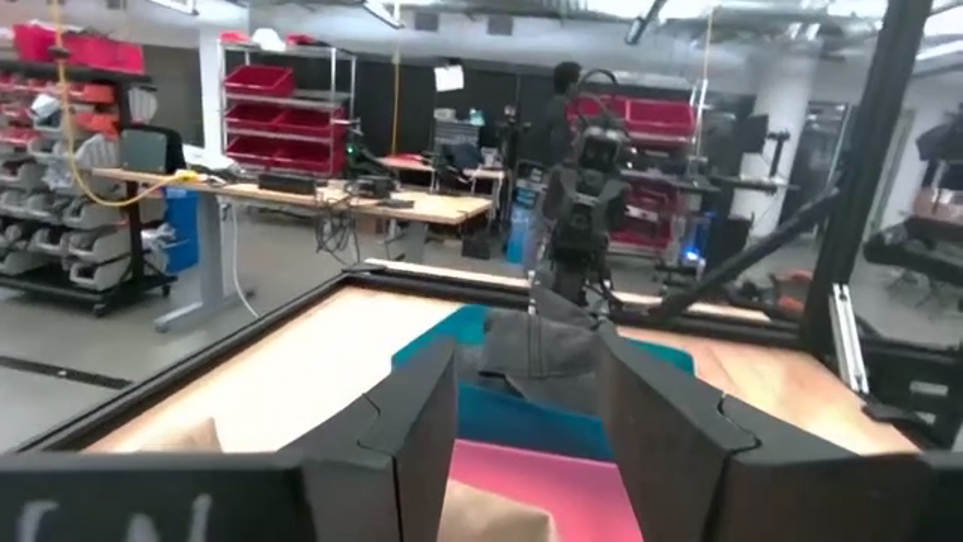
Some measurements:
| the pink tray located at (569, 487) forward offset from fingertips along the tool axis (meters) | 0.156 |
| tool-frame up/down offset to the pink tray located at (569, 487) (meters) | down 0.183 |
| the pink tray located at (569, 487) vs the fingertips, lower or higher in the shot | lower |
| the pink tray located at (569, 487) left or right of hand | right |
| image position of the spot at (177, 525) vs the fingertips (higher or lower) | lower |
